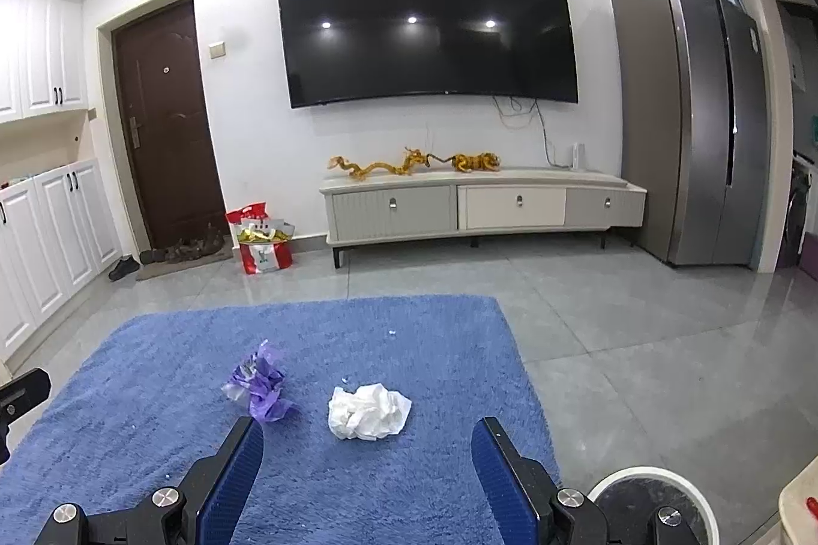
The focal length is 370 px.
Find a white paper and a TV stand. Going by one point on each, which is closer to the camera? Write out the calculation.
White paper: at (370, 414), depth ≈ 28.9 cm
TV stand: at (424, 205), depth ≈ 165.7 cm
Comparison: 28.9 < 165.7
Closer to the camera: white paper
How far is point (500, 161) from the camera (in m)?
1.803
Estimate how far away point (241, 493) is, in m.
0.088
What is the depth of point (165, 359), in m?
0.429
